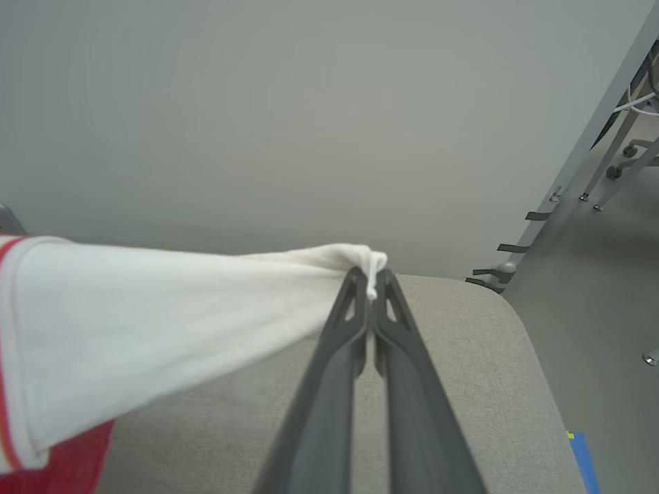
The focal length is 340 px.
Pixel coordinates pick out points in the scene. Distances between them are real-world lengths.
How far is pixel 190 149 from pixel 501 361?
62.4cm

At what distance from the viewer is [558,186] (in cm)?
58.6

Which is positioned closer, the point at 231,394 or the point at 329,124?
the point at 231,394

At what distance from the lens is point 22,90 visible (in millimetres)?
602

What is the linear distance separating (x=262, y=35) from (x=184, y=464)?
0.536 meters

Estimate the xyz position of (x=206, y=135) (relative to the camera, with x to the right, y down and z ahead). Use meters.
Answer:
(-0.217, -0.199, 0.616)

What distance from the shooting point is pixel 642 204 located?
149.7 centimetres

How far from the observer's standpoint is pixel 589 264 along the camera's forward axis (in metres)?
1.192

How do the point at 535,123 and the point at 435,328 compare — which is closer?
the point at 435,328

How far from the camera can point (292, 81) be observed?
1.733 ft

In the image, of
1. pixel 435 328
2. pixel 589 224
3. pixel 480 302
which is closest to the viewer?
pixel 435 328

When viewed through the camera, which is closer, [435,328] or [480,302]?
[435,328]

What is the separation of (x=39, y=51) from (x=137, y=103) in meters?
0.158

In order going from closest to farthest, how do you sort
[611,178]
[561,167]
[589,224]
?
[561,167], [589,224], [611,178]

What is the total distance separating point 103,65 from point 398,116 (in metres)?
0.480

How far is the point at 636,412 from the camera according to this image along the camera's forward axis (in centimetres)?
80.0

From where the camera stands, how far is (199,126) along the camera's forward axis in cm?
60.6

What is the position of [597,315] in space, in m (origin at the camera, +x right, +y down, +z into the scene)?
(0.881, 0.226, 1.024)

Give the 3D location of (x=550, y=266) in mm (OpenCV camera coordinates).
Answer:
(825, 74, 1185)

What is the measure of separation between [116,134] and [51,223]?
36.6cm

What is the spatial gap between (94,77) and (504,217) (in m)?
0.777

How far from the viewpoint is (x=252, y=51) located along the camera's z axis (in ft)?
1.656

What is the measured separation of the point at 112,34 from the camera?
1.688 ft
